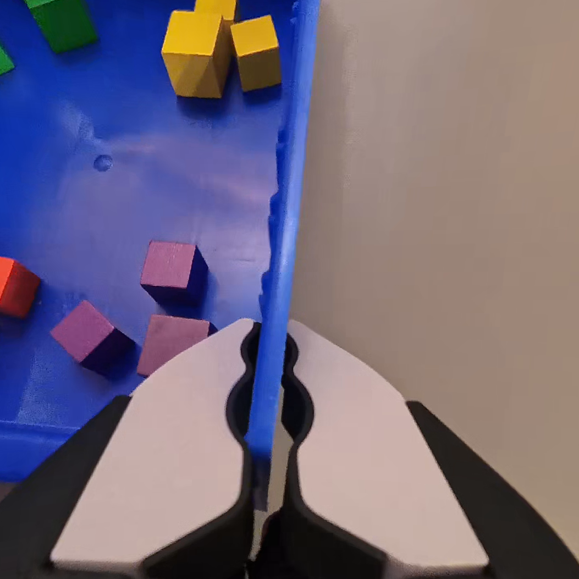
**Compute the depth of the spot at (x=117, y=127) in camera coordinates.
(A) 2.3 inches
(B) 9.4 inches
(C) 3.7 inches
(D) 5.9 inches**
B

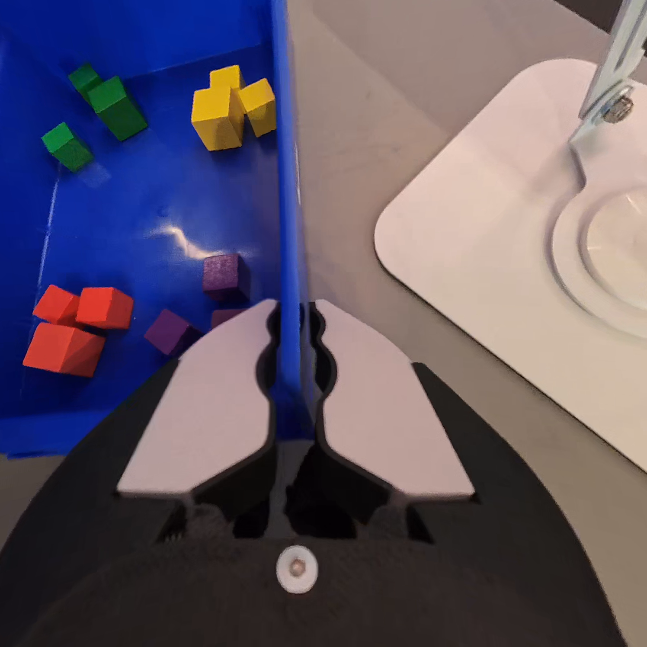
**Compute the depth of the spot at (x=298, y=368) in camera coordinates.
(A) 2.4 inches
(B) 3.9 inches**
B

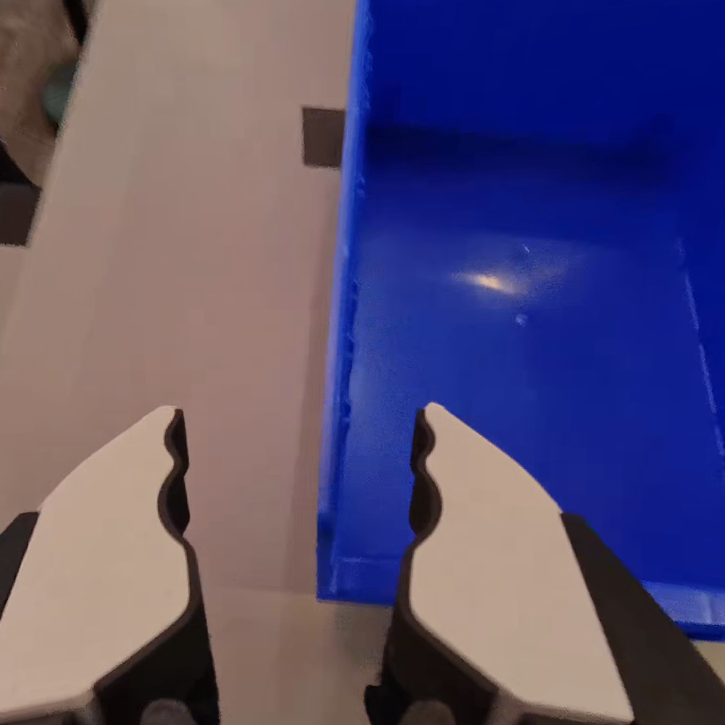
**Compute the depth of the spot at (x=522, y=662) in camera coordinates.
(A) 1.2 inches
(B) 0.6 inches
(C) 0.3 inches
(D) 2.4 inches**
D

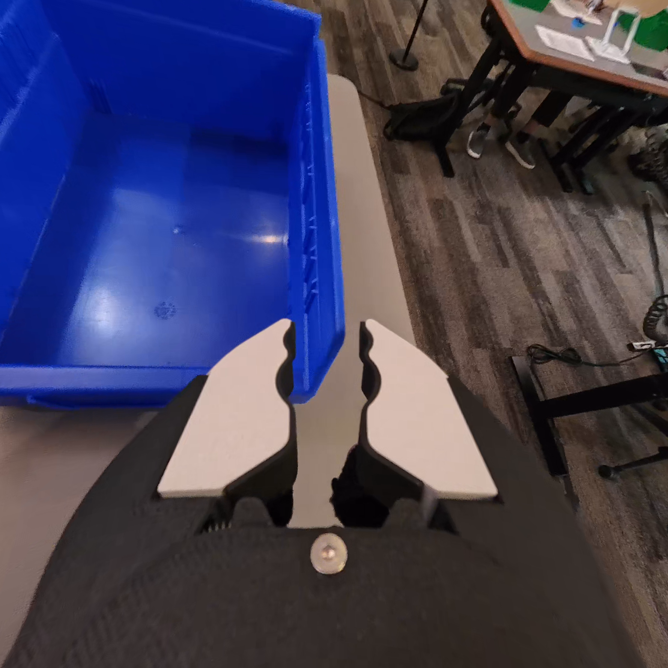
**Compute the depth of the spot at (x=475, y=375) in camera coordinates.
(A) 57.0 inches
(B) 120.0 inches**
A

